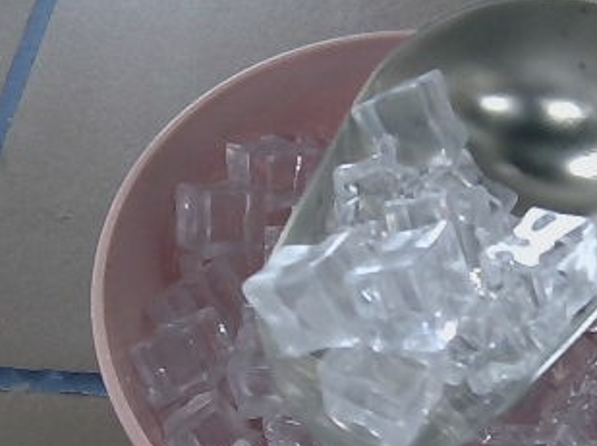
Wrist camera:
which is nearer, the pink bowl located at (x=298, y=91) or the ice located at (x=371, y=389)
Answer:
The ice
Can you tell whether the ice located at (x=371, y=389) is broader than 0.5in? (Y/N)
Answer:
Y
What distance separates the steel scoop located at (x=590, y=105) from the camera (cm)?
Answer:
25.3cm
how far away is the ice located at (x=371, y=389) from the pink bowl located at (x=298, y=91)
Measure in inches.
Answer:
5.3in
